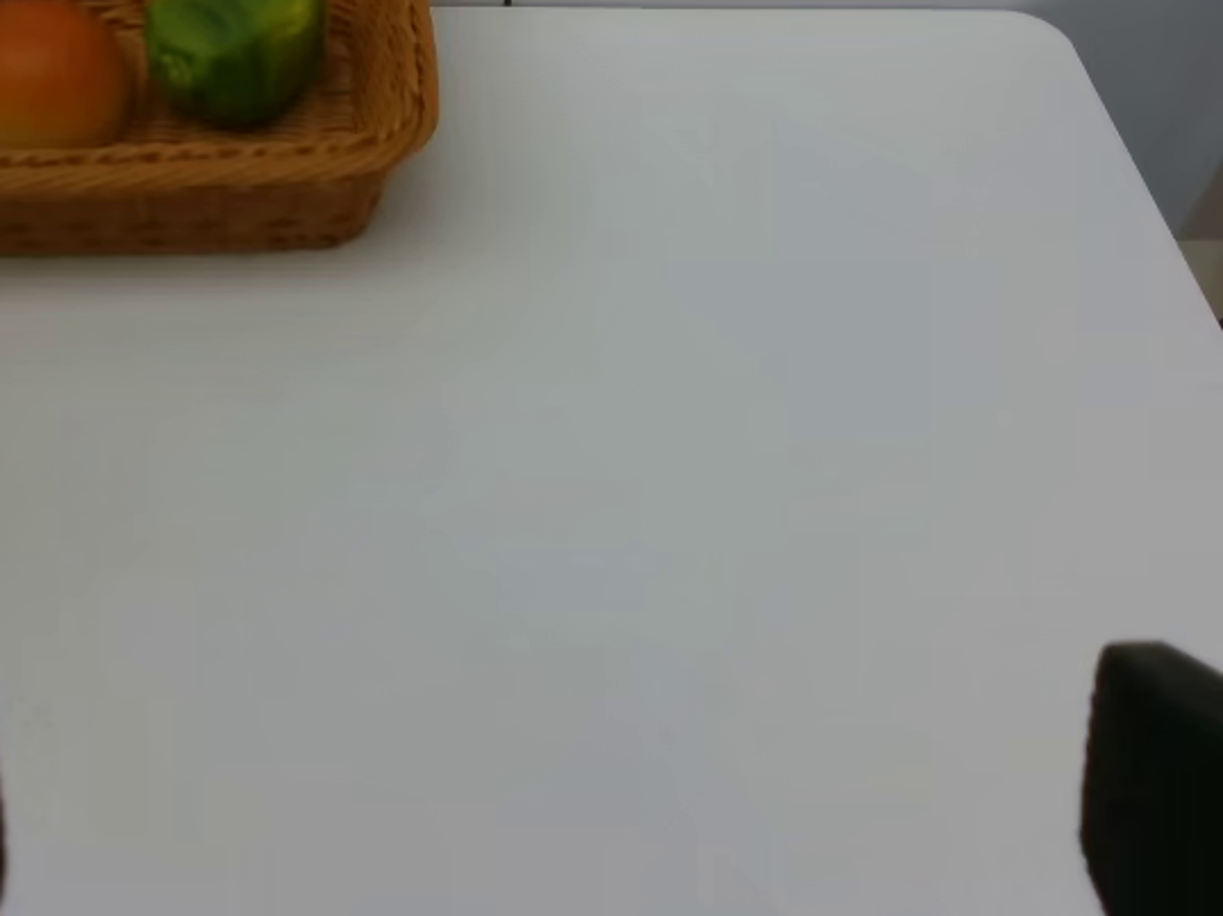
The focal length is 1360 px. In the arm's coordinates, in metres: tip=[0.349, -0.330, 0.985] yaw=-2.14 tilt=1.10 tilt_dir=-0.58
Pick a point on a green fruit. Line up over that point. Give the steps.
Green fruit: at (235, 19)
Going straight down, the gripper lands: below the picture
Error right in the picture ≈ -0.095 m
Error up in the picture ≈ 0.384 m
Picture right, in the arm's axes = (cos(yaw), sin(yaw)) = (cos(-2.14), sin(-2.14)) = (-0.539, -0.842)
Picture up, in the arm's axes = (-sin(yaw), cos(yaw)) = (0.842, -0.539)
Move = error right · picture right + error up · picture up = -0.095 · (-0.539, -0.842) + 0.384 · (0.842, -0.539) = (0.375, -0.127) m
Target = tip + move = (0.349, -0.330) + (0.375, -0.127) = (0.724, -0.457) m
Distance to move = √(0.375² + (-0.127)²) = 0.396 m
Lined up already (within 0.02 m)? 0.396 ≥ 0.02, so no
